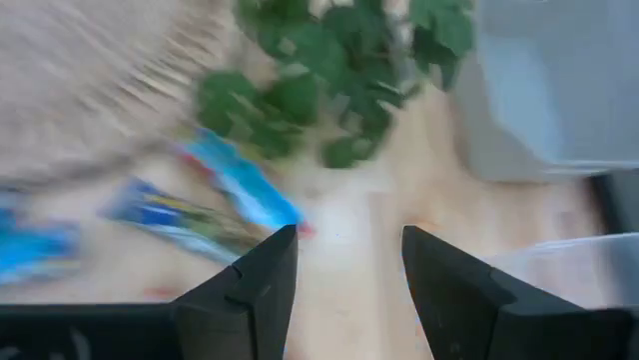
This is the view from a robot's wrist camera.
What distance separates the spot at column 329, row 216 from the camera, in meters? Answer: About 0.291 m.
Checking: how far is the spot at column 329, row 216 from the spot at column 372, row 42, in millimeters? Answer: Just about 147 mm.
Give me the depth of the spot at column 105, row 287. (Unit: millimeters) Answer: Maybe 240 mm.
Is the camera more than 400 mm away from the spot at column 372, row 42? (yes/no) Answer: no
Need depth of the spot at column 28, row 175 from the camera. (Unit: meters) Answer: I'd say 0.244 m.
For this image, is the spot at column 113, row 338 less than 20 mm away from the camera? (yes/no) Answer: no
